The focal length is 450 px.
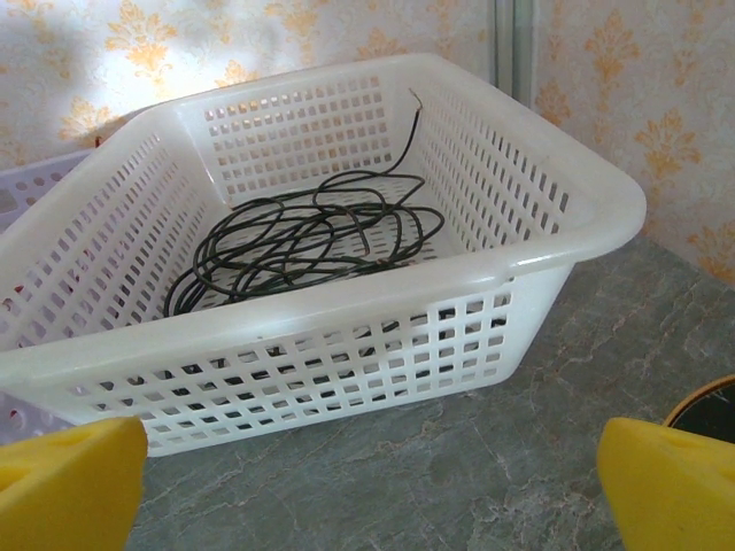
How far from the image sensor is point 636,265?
0.920 feet

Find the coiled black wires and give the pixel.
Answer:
(288,246)

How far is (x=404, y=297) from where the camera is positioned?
133mm

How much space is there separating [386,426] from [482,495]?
53 mm

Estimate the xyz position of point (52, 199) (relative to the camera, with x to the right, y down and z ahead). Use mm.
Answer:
(-175, -40, 243)

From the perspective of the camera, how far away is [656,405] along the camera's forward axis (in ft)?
0.657

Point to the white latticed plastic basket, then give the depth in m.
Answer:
(346, 290), 0.133 m

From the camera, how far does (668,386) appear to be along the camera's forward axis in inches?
8.17

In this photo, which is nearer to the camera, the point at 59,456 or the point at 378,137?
the point at 59,456

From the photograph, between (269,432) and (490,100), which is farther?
(490,100)

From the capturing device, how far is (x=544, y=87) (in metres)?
0.458

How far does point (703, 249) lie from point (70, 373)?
397mm

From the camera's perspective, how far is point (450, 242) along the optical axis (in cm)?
31.4

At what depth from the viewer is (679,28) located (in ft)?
0.991

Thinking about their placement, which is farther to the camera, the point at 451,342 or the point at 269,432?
the point at 269,432

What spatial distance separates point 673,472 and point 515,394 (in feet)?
0.493

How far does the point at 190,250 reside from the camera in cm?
35.1

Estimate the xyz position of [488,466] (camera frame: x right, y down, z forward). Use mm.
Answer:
(50, 83, 190)
